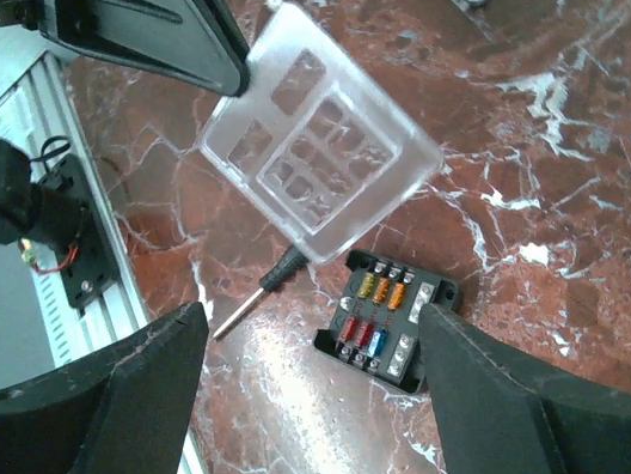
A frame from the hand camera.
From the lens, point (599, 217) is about 32.6 centimetres away.
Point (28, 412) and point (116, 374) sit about 2.7 centimetres from each other.
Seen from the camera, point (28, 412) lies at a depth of 6.3 centimetres.
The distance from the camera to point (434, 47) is 42.1 centimetres.
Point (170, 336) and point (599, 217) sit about 31.6 centimetres from each other.
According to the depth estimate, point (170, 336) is 11.8 centimetres from the camera.
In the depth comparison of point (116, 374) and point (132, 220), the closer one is point (116, 374).
